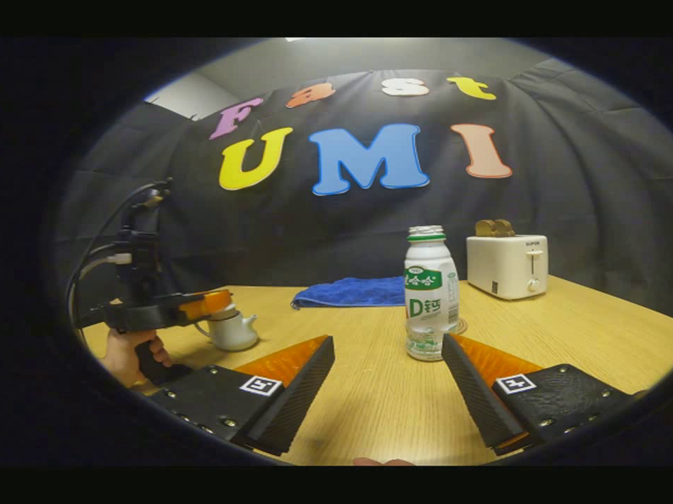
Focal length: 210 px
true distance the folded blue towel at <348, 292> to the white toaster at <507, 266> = 35.4 centimetres
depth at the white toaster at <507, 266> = 31.2 centimetres
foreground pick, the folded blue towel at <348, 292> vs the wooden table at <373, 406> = The wooden table
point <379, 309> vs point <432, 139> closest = Point <379, 309>
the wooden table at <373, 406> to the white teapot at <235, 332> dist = 22.3 centimetres
